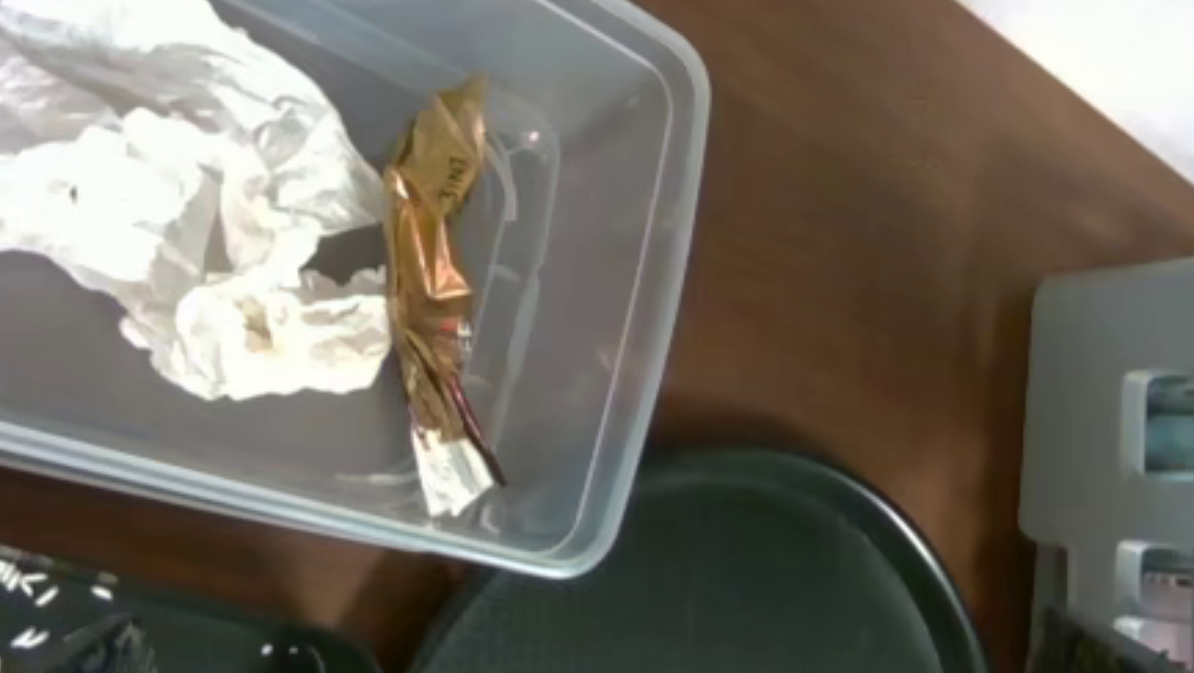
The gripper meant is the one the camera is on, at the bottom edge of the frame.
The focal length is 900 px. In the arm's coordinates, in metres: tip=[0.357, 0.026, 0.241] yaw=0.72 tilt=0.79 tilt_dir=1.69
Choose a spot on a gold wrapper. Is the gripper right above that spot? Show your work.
Gold wrapper: pixel (439, 158)
Going straight down, the gripper lands at: (229, 544)
Error right in the picture: about 0.056 m
Error up in the picture: about 0.140 m
Picture right, in the arm's axes = (cos(yaw), sin(yaw)) = (cos(0.72), sin(0.72)) = (0.752, 0.659)
Picture up, in the arm's axes = (-sin(yaw), cos(yaw)) = (-0.659, 0.752)
Move = error right * picture right + error up * picture up = 0.056 * (0.752, 0.659) + 0.140 * (-0.659, 0.752) = (-0.050, 0.142) m
Goal = tip + move = (0.357, 0.026) + (-0.050, 0.142) = (0.307, 0.168) m
Distance to move = sqrt((-0.050)^2 + 0.142^2) = 0.151 m
Lined up (within 0.02 m)? 0.151 >= 0.02, so no
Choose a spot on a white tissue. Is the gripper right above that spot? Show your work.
White tissue: pixel (114, 131)
Going straight down, the gripper lands at: (229, 544)
Error right in the picture: about -0.050 m
Error up in the picture: about 0.122 m
Picture right, in the arm's axes = (cos(yaw), sin(yaw)) = (cos(0.72), sin(0.72)) = (0.752, 0.659)
Picture up, in the arm's axes = (-sin(yaw), cos(yaw)) = (-0.659, 0.752)
Move = error right * picture right + error up * picture up = -0.050 * (0.752, 0.659) + 0.122 * (-0.659, 0.752) = (-0.118, 0.059) m
Goal = tip + move = (0.357, 0.026) + (-0.118, 0.059) = (0.239, 0.085) m
Distance to move = sqrt((-0.118)^2 + 0.059^2) = 0.132 m
Lined up (within 0.02 m)? 0.132 >= 0.02, so no
